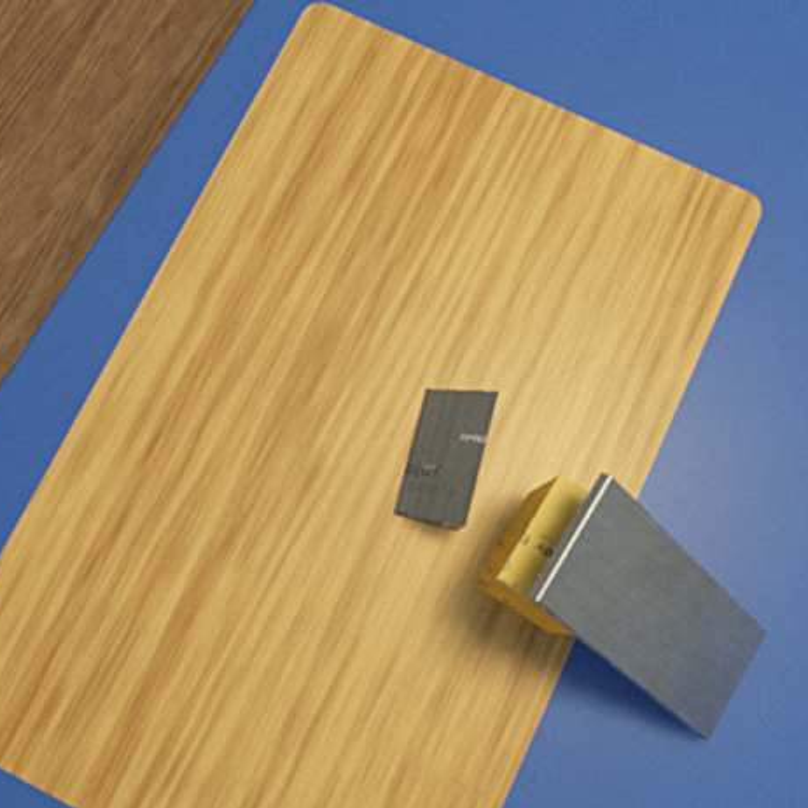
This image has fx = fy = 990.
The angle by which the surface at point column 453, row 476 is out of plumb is 46 deg.
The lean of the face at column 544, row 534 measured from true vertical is 90 deg.
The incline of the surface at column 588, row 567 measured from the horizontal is 38 deg.
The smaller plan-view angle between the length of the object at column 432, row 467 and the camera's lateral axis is 76 deg.
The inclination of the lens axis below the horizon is 77 deg.
